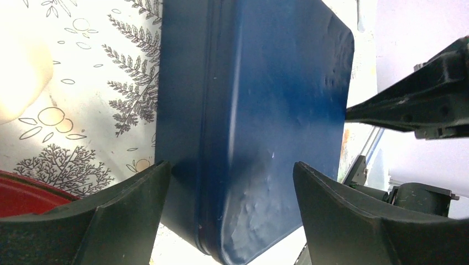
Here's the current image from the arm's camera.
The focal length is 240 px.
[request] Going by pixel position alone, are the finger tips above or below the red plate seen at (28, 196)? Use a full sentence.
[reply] In the image, the finger tips are above the red plate seen at (28, 196).
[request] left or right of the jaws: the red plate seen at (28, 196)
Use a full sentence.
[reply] Relative to the end effector, the red plate falls on the left.
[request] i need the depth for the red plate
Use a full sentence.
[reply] The camera sees the red plate at a depth of 0.103 m.
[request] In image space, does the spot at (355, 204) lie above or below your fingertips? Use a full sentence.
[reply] The spot at (355, 204) appears below the fingertips in the photo.
